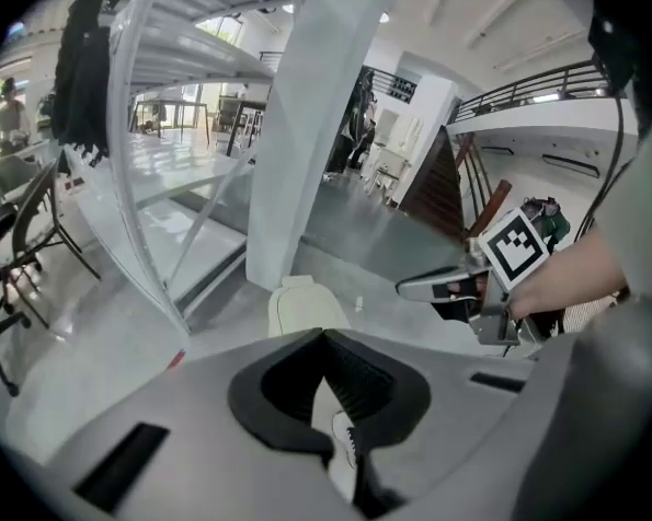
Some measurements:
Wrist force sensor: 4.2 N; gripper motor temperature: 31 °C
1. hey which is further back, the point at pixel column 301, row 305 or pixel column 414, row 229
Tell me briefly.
Pixel column 414, row 229, I'd say.
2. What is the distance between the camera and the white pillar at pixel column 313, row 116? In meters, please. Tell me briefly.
Maybe 0.395 m.
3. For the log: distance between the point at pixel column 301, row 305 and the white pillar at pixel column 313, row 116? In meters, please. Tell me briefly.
The distance is about 0.570 m.
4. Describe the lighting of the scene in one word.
Bright
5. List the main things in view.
Pillar, chairs, tables, railing, person's arm, square marker, floor
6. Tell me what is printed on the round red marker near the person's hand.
The marker near the hand is square and black and white, not round and red.
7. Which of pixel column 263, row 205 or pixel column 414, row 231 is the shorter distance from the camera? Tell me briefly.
It's pixel column 263, row 205.
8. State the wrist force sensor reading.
4.2 N
